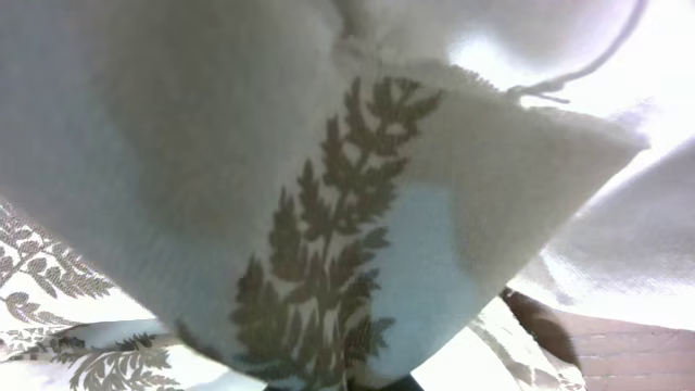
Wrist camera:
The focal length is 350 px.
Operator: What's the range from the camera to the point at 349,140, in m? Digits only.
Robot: 0.070
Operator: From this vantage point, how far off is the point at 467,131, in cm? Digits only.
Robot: 6.8
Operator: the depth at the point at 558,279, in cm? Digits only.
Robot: 7.6
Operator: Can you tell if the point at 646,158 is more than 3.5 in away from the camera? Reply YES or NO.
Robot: NO
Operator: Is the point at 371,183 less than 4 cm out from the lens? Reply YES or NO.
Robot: NO
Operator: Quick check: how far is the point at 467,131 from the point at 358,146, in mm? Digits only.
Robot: 21
